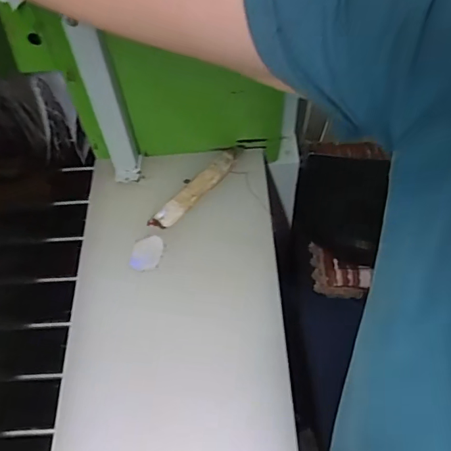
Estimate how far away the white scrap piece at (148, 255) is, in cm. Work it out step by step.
Edge pixels: (147, 236), (147, 270)
Physical span: about 4.1 cm
Span in the image = 270 - 236 = 34 px
Focal length: about 480 px
Depth = focal length * physical span / span in the image = 480 * 4.1 / 34 = 57.9 cm
